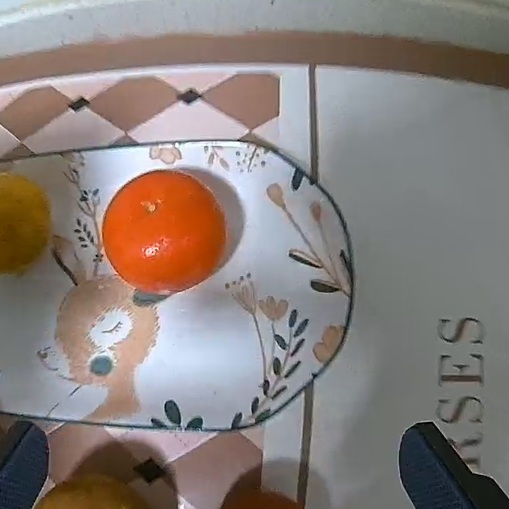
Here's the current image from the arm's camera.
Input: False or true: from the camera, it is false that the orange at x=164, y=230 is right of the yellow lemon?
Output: False.
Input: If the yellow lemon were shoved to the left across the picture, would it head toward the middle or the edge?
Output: The edge.
